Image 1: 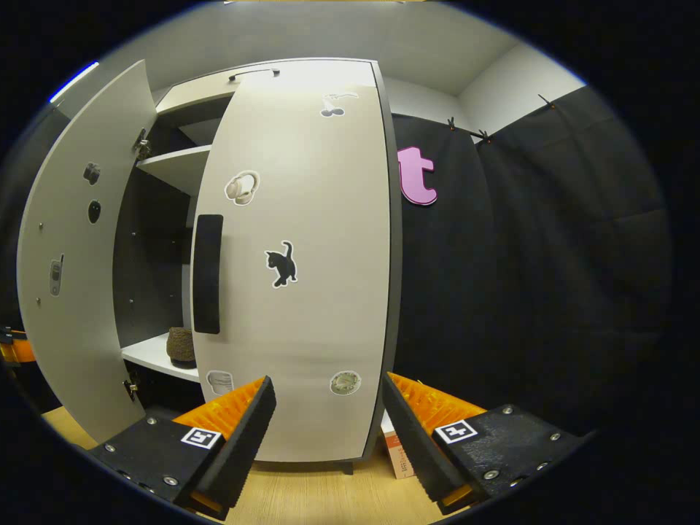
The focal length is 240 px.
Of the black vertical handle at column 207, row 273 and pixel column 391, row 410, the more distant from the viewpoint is the black vertical handle at column 207, row 273.
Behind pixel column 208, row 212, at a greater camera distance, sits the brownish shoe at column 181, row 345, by 7.4 centimetres.
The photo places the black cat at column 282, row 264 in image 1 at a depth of 26.8 centimetres.
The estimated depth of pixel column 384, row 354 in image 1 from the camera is 29.0 centimetres.
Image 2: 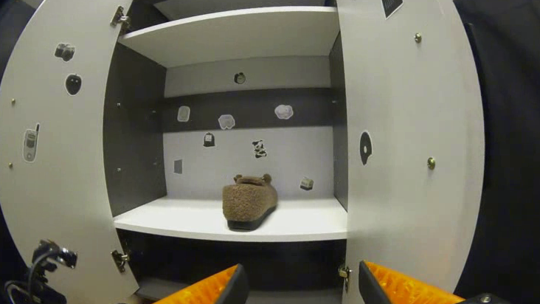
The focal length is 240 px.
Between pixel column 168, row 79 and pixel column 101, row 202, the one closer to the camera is pixel column 101, row 202.
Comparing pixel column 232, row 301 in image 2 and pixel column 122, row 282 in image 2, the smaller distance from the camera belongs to pixel column 232, row 301 in image 2.
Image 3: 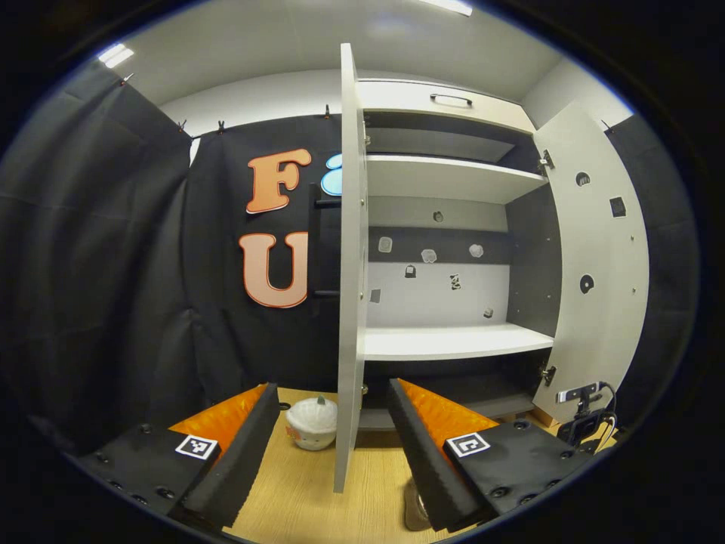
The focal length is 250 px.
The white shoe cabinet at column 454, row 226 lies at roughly 75.6 centimetres from the camera.
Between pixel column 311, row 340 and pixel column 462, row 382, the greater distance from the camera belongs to pixel column 311, row 340.
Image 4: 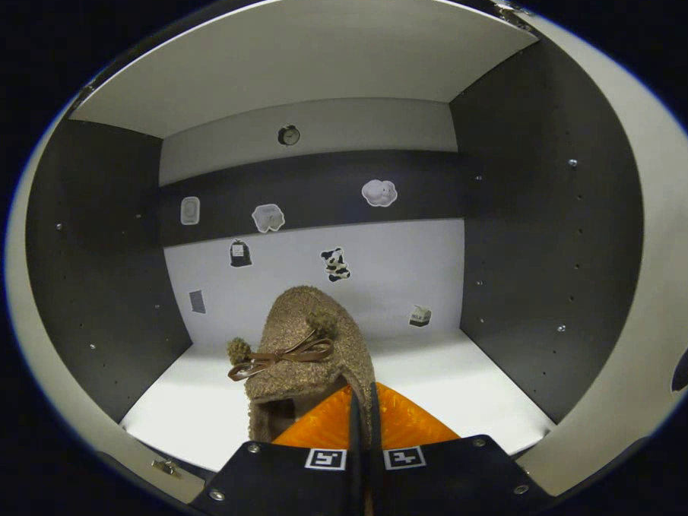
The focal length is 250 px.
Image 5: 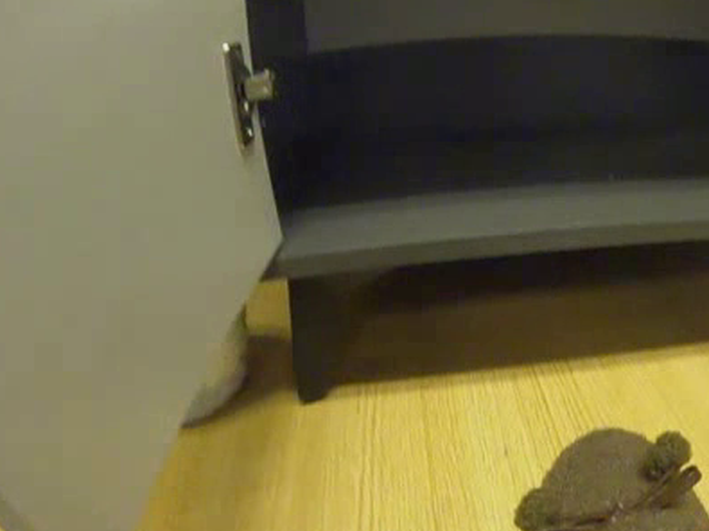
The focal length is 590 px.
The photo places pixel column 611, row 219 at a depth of 32.8 centimetres.
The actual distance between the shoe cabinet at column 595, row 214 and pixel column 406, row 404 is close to 19.9 centimetres.
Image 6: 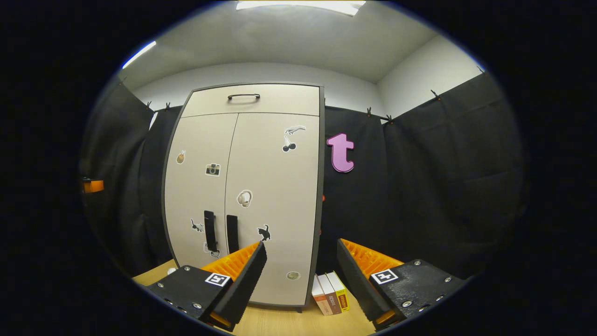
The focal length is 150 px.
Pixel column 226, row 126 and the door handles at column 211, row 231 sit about 36.6 centimetres from each other.
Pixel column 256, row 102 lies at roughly 46.6 centimetres from the camera.
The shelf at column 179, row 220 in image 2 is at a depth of 48.4 centimetres.
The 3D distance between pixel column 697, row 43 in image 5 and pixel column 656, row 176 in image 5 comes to 24.1 centimetres.
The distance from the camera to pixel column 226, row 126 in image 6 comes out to 42.3 centimetres.
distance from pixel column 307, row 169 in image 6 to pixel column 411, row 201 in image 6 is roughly 86.1 centimetres
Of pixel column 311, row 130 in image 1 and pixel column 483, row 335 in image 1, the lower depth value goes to pixel column 311, row 130 in image 1.
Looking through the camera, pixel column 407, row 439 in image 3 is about 8.9 centimetres away.
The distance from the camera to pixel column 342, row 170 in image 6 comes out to 94.7 centimetres.
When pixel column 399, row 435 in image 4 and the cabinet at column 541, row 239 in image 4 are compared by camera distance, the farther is the cabinet at column 541, row 239 in image 4.
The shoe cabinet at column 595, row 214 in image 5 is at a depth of 33.7 centimetres.
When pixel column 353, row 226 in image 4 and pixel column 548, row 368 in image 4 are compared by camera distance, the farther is pixel column 353, row 226 in image 4.
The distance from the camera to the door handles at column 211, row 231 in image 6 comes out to 33.5 centimetres.
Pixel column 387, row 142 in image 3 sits 67.8 centimetres from the camera.
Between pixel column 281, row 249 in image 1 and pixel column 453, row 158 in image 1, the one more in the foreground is pixel column 281, row 249 in image 1.
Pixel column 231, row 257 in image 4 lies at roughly 36.9 centimetres from the camera.
